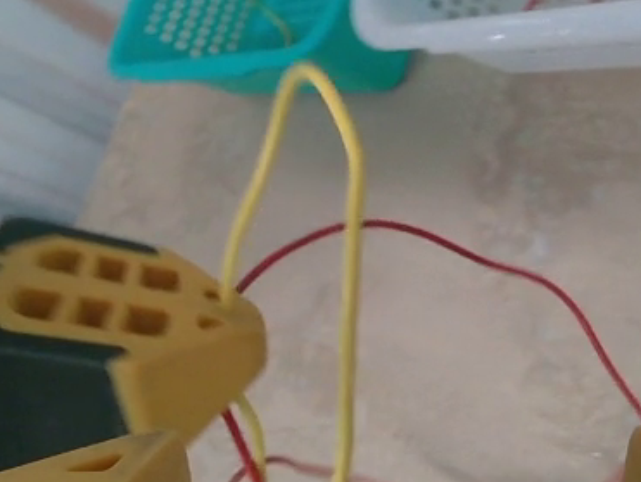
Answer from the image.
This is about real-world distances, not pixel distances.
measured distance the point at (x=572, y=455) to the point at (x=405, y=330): 0.13 metres
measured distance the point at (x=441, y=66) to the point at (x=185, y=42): 0.24 metres
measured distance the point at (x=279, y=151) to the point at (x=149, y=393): 0.41 metres
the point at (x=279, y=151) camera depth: 0.55 metres
